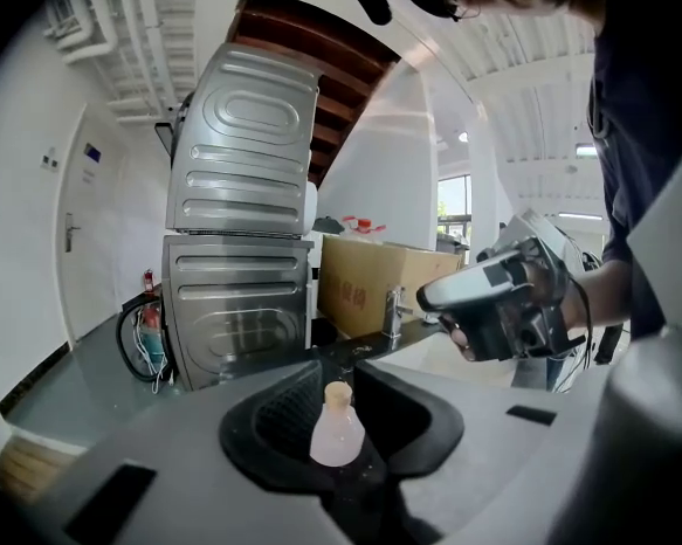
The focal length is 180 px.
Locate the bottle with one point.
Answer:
(337,436)

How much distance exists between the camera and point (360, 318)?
0.743 metres

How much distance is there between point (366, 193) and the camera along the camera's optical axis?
58.70 inches

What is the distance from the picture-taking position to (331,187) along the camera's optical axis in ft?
6.382

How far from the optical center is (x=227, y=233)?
508mm

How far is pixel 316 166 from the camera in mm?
1795

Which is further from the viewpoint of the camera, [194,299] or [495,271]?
[194,299]

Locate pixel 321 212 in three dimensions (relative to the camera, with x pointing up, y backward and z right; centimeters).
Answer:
(76.2, -215.9, -24.9)

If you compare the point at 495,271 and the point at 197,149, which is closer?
the point at 495,271

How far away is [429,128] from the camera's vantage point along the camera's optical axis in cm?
95.8

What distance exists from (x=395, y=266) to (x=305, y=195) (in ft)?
1.409

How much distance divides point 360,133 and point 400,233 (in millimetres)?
1138

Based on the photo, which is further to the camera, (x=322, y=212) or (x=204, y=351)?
(x=322, y=212)

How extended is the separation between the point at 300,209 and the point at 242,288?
349 millimetres

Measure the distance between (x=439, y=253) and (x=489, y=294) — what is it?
2.095ft

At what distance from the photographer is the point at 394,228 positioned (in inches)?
50.10

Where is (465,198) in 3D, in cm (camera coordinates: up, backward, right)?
(231.0, -459.1, 380.9)

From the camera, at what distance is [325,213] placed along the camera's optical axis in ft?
6.802
